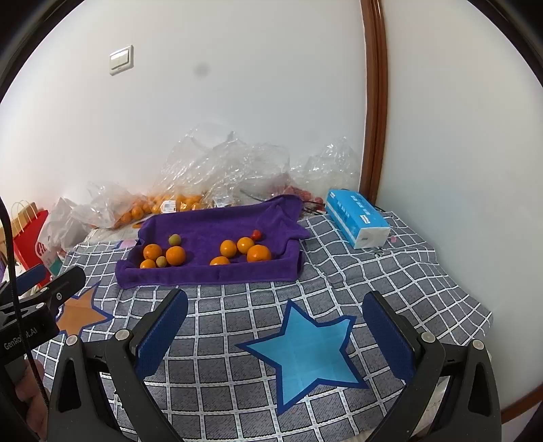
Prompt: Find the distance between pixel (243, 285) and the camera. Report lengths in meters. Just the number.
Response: 0.345

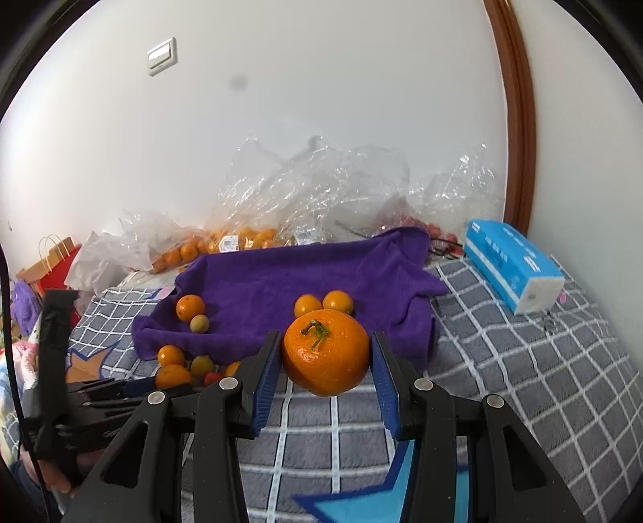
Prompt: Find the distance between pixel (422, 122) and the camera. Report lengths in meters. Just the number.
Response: 0.415

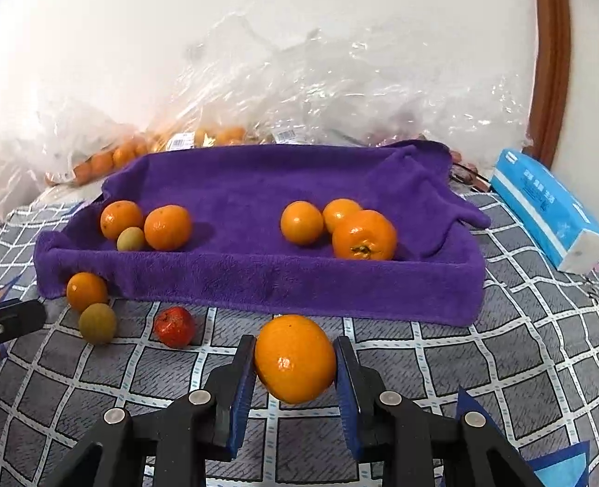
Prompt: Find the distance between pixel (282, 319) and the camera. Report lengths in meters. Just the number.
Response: 0.108

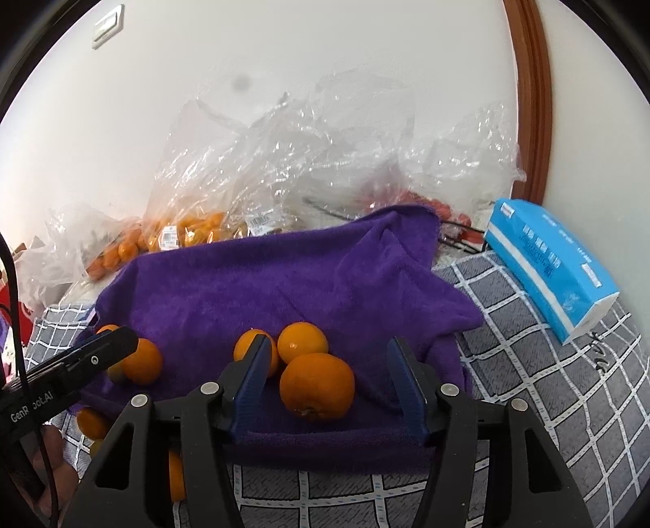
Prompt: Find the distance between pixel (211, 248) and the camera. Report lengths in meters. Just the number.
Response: 0.262

